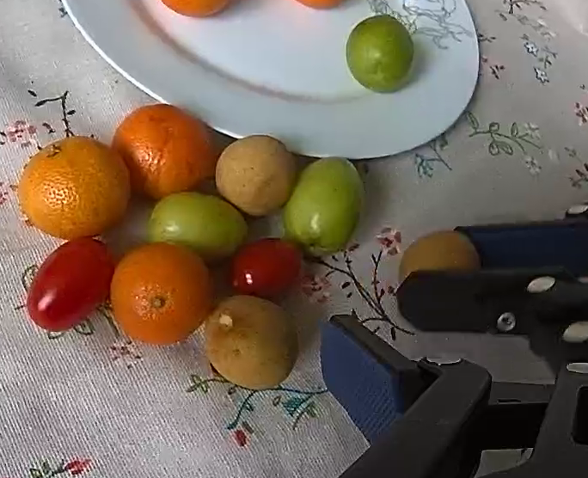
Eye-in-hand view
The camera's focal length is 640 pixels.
The actual distance between the surface at x=190, y=130 and the surface at x=426, y=376 is close to 12 cm.
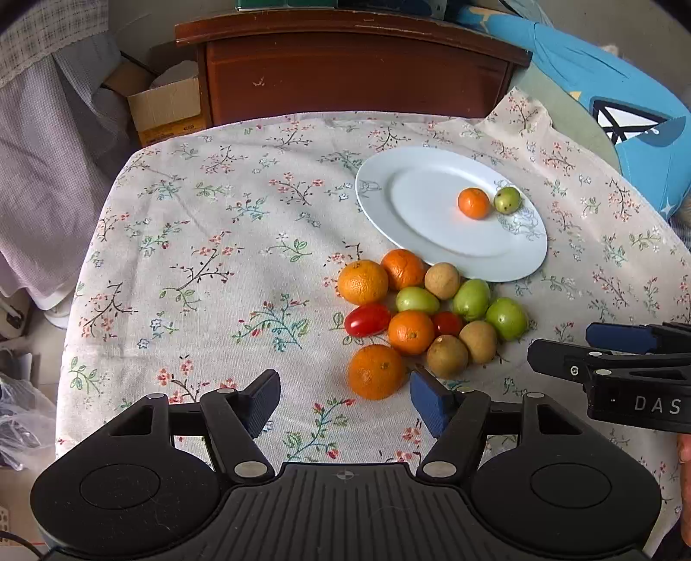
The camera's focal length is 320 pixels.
The actual distance between the surface at x=175, y=158 and the surface at x=158, y=102 is close to 18 cm.
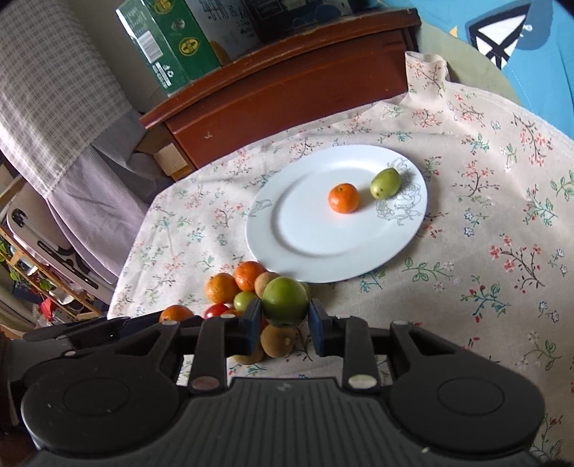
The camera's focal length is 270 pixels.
The actual distance between the surface at x=268, y=222 and the surface at x=226, y=78 is close to 24 cm.
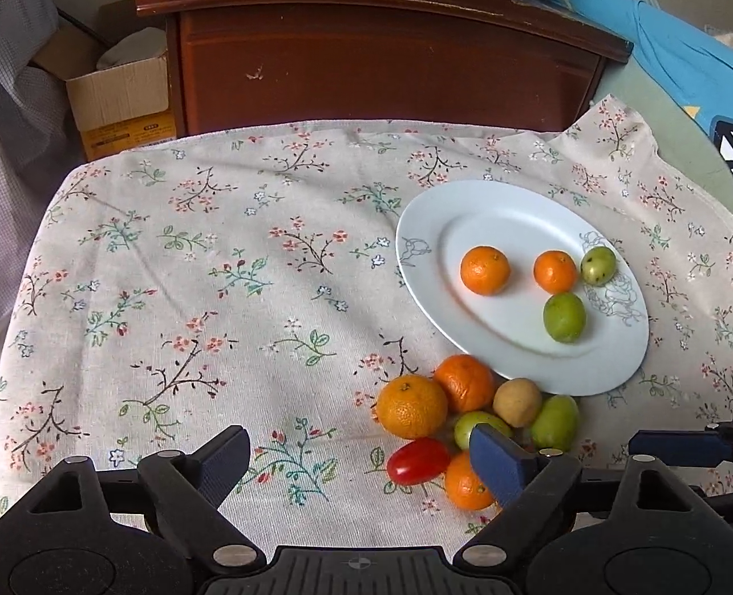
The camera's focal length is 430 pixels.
The actual distance between the surface at x=450, y=425 and the surface at x=135, y=306 is close to 20 cm.
